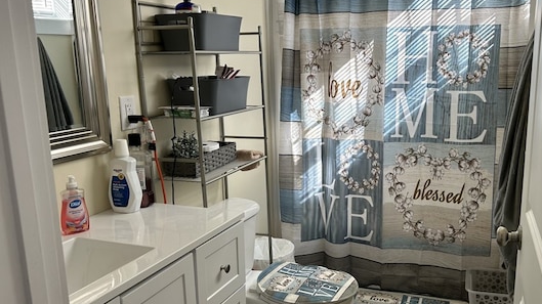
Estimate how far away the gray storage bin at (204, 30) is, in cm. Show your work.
Opposite edges: (154, 24), (241, 24)
Physical size ~ 33.7 cm
Size in the image = 241 - 154 = 87 px
Focal length ~ 520 px
Distance from the camera = focal length * physical size / size in the image = 520 * 33.7 / 87 = 201.4 cm
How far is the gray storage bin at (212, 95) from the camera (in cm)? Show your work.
Opposite edges: (167, 94), (247, 94)
Physical size ~ 32.0 cm
Size in the image = 247 - 167 = 80 px
Distance from the camera = focal length * physical size / size in the image = 520 * 32.0 / 80 = 208.0 cm
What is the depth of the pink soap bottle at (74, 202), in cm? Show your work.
Opposite edges: (70, 176), (76, 233)
Physical size ~ 18.0 cm
Size in the image = sqrt((76 - 70)**2 + (233 - 176)**2) = 57 px
Distance from the camera = focal length * physical size / size in the image = 520 * 18.0 / 57 = 164.2 cm
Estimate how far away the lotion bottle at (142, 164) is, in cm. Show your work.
Opposite edges: (135, 131), (150, 204)
Physical size ~ 27.8 cm
Size in the image = sqrt((150 - 135)**2 + (204 - 131)**2) = 75 px
Distance from the camera = focal length * physical size / size in the image = 520 * 27.8 / 75 = 192.7 cm
